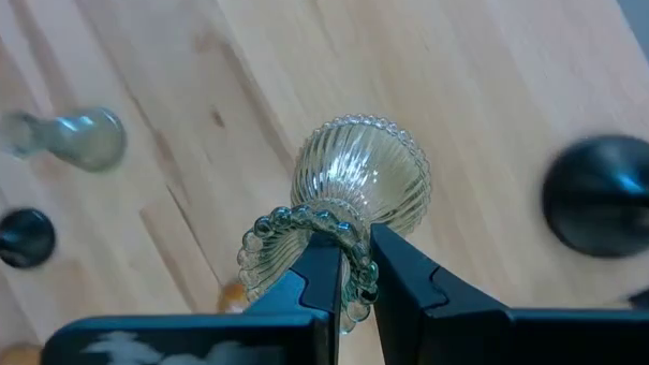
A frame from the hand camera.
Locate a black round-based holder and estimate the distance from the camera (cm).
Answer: x=606, y=196, 18 cm
